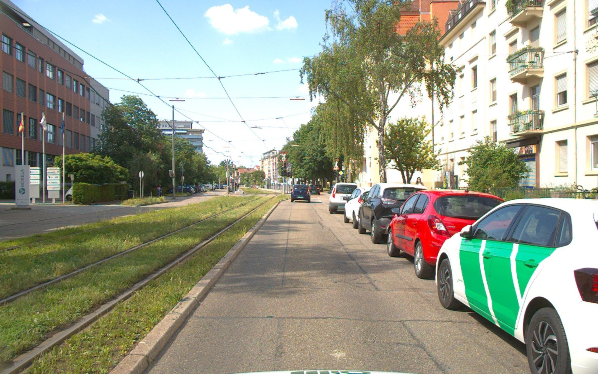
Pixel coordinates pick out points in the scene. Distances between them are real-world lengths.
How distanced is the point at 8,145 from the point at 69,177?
2308cm

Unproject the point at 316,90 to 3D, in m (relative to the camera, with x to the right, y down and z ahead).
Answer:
(0.60, -4.29, 24.36)

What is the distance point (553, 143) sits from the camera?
2676 centimetres

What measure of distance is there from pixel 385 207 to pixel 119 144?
63.5 m

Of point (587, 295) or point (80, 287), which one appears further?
point (80, 287)

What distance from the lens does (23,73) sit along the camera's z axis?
63.9 meters

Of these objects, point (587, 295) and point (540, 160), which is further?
point (540, 160)

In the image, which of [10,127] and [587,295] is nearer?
[587,295]

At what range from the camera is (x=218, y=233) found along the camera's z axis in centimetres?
1578

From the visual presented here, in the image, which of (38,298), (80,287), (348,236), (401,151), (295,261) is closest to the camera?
(38,298)

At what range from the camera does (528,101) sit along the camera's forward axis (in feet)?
97.1

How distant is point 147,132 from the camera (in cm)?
7258

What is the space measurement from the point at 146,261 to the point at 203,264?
3.63 ft

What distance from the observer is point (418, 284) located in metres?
7.90

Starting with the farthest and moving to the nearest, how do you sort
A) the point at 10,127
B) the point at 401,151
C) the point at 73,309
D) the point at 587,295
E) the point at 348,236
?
the point at 10,127, the point at 401,151, the point at 348,236, the point at 73,309, the point at 587,295

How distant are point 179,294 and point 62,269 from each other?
3.71 m

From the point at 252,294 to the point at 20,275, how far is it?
380cm

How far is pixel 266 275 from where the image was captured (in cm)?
845

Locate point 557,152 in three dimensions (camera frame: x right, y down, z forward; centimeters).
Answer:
(1338, -156, 2656)

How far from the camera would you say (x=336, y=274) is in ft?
28.3

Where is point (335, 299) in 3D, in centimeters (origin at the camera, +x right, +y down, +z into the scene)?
(41, 144, 658)

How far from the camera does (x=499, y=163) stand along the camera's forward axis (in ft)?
74.5

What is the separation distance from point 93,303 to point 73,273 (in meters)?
2.24
